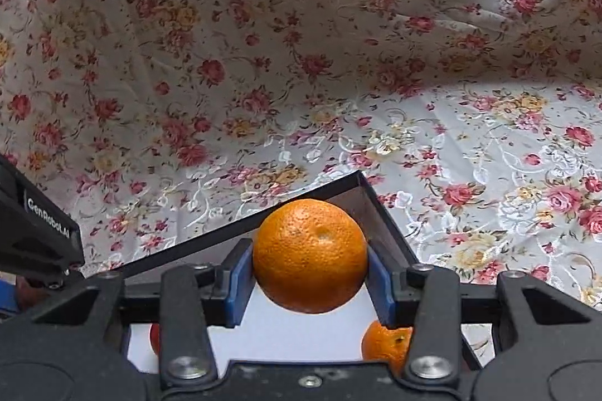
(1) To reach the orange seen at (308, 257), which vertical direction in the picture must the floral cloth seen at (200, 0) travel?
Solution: down
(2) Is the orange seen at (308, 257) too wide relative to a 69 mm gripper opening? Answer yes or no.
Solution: no
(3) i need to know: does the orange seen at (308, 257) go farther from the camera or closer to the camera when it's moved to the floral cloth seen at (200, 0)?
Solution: farther
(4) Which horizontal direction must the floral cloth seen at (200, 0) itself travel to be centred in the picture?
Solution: right
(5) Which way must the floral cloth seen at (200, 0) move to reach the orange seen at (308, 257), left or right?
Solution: right
